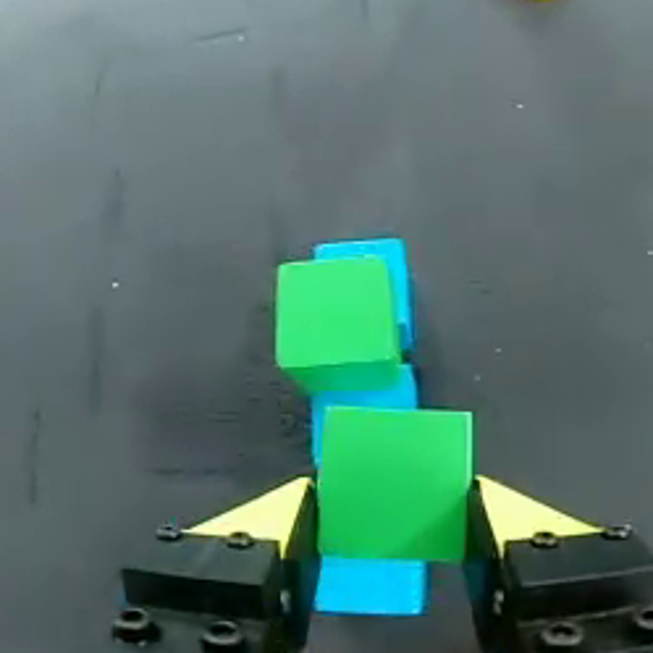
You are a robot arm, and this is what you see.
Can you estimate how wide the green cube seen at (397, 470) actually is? 3.1 centimetres
